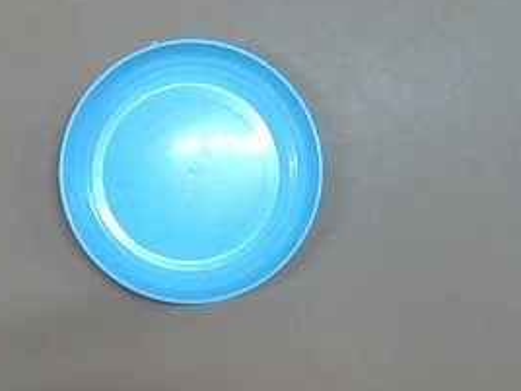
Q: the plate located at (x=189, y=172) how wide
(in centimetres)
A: About 19.8 centimetres, judging by the image.
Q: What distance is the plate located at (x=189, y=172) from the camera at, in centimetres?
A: That's 58.1 centimetres.
